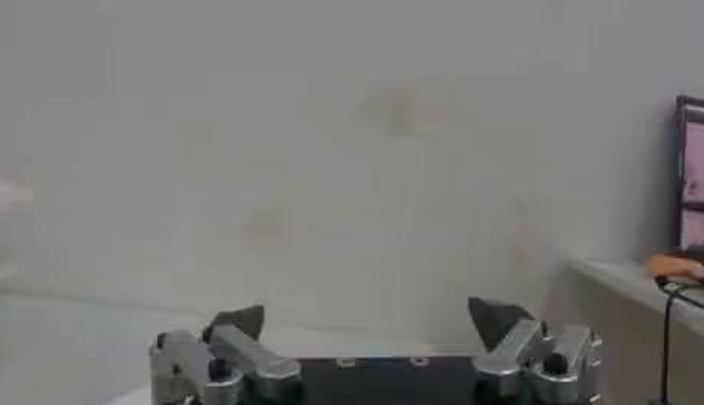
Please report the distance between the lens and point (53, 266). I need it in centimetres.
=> 67 centimetres
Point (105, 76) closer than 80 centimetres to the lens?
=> Yes
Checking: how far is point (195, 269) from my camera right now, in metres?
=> 0.69 metres
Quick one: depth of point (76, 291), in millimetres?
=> 676 millimetres
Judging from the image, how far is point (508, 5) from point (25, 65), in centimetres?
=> 64 centimetres
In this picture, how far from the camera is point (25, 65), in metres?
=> 0.63 metres
